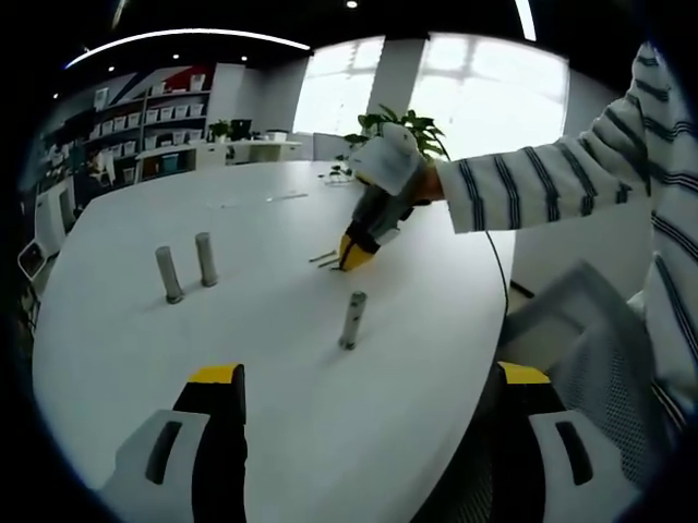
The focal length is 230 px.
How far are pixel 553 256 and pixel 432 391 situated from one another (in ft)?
7.985

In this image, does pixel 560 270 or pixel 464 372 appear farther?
pixel 560 270

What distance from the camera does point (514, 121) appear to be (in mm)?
1646

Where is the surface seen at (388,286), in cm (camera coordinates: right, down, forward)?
(3.5, 2.8, 32.7)

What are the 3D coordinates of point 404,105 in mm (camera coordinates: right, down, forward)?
(475, -1942, 2261)

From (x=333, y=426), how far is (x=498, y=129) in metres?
2.662

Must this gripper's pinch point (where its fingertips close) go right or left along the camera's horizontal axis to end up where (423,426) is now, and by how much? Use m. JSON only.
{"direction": "right", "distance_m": 0.047}

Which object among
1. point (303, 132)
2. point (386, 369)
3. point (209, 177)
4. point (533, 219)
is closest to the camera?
point (386, 369)

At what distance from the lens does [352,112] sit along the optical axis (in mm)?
2833

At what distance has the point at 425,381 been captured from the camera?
19.9 centimetres

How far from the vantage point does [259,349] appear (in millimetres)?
192

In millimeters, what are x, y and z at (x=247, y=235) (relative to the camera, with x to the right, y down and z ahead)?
(-205, -53, 364)

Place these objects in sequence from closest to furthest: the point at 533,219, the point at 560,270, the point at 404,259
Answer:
1. the point at 533,219
2. the point at 404,259
3. the point at 560,270

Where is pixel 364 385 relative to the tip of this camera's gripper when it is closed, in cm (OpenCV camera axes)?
(-0.3, 4.7, 7.1)

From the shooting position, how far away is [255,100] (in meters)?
3.934

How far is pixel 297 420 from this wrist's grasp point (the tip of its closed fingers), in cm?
8.7

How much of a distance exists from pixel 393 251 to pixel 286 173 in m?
0.660

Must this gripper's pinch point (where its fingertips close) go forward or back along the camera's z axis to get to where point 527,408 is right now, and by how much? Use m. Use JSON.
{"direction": "back", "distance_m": 0.057}

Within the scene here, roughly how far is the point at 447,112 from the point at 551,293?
2.592m

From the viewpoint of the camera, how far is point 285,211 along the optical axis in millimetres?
490

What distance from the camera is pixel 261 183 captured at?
66.8 cm

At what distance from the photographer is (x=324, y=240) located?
16.03 inches

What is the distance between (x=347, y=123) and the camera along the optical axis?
2.953 metres

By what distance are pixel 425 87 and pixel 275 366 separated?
299.9 cm

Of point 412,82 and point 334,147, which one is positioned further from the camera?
point 412,82

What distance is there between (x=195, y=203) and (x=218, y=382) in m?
0.557

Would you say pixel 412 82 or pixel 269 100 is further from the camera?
pixel 269 100
